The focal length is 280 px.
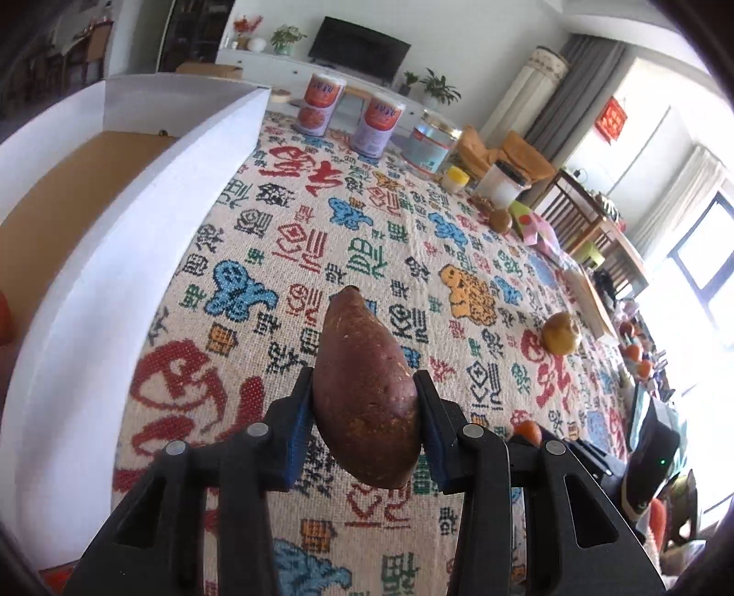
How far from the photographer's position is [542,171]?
5.986 feet

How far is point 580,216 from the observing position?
1.640m

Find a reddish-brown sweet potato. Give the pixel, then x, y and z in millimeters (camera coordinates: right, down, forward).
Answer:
[353,339], at (-4, 14, 109)

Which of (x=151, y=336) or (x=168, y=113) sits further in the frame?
(x=168, y=113)

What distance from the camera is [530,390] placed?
28.3 cm

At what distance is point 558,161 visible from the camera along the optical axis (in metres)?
1.840

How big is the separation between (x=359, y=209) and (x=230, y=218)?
0.166 meters

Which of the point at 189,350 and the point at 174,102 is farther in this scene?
the point at 174,102

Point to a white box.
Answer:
(138, 229)

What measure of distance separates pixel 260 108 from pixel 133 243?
27.3cm

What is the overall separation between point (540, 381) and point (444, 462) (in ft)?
1.028

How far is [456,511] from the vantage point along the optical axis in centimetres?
16.9

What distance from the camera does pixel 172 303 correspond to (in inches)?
7.20

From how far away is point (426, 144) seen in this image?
18.15 inches

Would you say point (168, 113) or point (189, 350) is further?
point (168, 113)

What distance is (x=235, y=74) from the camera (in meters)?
1.777

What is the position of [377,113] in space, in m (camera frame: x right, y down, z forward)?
(0.025, -0.328, 0.408)

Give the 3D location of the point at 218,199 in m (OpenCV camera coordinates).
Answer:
(-0.159, -0.114, 0.266)

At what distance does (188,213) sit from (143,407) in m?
0.154
